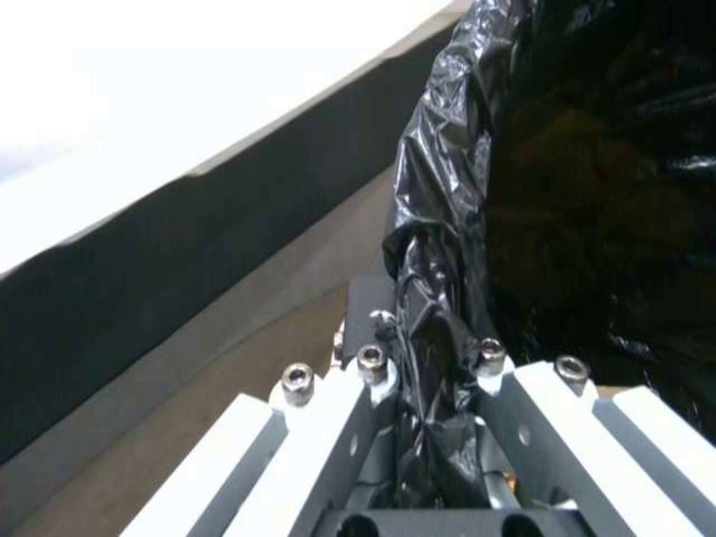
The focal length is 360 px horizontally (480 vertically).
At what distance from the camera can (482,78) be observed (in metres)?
0.12

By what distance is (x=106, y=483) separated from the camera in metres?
0.46

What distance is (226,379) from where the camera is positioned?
538 mm

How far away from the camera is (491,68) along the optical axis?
0.404 feet

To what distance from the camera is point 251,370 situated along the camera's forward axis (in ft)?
1.79
